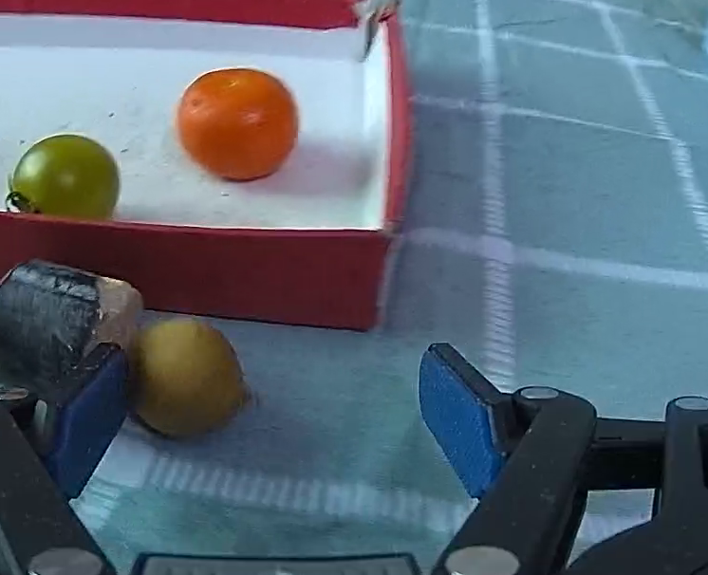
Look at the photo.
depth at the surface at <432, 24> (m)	0.400
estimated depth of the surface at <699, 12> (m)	0.511
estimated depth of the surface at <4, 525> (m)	0.063
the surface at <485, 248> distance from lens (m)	0.239
